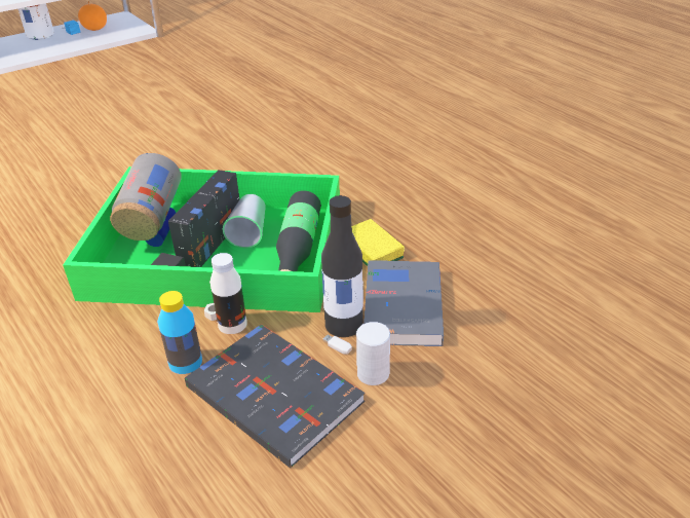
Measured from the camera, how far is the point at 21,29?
2.149 meters

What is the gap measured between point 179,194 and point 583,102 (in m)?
1.016

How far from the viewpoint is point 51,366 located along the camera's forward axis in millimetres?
1054

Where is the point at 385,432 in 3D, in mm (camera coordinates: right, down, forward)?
(55, 233, 939)

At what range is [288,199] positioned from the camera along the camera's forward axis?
1.354 meters

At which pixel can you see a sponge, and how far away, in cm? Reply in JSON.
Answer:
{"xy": [377, 243], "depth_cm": 122.8}

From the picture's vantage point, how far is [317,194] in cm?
133.9

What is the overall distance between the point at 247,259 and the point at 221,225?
8.2 centimetres

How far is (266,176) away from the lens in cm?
132.6

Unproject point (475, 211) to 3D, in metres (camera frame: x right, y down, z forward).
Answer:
(0.255, -0.093, 1.348)

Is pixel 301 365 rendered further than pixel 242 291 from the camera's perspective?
No

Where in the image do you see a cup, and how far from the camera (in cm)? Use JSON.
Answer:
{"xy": [243, 227], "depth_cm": 129.6}

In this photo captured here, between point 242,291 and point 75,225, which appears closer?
point 242,291

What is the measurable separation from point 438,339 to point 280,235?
33.5 centimetres

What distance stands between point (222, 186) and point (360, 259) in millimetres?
354

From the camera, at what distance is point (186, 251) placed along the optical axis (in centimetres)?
119.0

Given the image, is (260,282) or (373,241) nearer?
(260,282)

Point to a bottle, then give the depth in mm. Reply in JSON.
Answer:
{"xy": [342, 272], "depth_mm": 1005}

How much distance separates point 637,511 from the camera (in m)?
0.832

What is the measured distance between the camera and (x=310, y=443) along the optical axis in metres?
0.917
